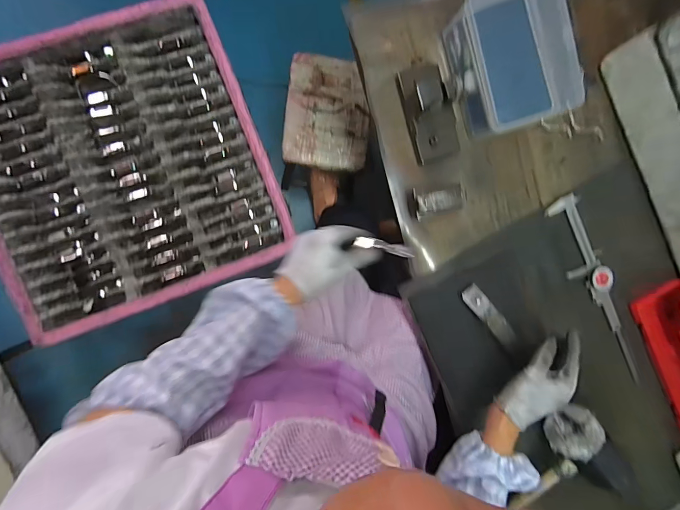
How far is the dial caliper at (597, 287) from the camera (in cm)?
55.4
